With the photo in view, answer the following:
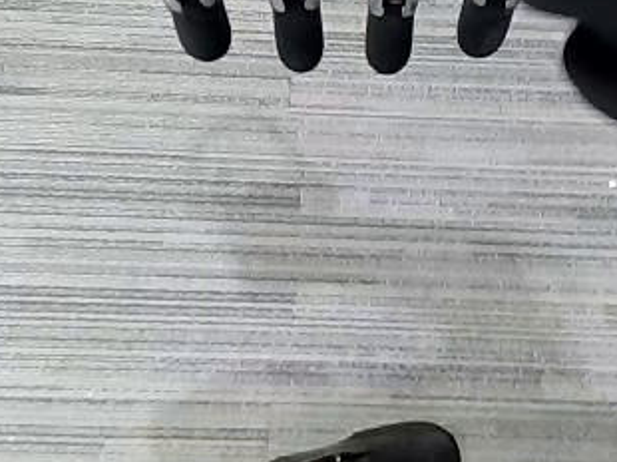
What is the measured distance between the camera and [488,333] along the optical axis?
599mm

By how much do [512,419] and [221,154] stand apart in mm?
395

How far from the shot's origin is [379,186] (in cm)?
64.6

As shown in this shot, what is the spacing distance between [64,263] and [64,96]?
184 mm

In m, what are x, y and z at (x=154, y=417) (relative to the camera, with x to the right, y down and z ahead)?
(-0.140, 0.171, 0.606)

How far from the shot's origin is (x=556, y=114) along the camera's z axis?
65.3 cm

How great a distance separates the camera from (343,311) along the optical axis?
61.5 cm

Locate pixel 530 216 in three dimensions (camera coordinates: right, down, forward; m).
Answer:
(0.232, -0.015, 0.626)

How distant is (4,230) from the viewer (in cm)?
66.2

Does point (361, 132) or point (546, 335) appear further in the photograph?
point (361, 132)

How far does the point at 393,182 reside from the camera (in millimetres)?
646

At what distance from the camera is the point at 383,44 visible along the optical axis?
0.185m

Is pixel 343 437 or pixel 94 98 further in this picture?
pixel 94 98

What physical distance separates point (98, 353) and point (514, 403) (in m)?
0.398

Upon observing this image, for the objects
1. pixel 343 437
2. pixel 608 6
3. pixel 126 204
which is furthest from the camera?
pixel 126 204

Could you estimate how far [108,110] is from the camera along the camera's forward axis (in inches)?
27.18

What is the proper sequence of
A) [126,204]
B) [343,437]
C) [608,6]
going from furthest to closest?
[126,204] > [343,437] > [608,6]

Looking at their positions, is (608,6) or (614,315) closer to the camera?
(608,6)

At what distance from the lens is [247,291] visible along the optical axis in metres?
0.628

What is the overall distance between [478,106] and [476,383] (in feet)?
0.966

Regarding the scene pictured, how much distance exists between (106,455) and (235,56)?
421 millimetres

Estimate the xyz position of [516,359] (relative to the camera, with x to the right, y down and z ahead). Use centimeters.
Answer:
(20.3, 12.5, 59.1)

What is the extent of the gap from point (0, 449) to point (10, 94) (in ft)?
1.172
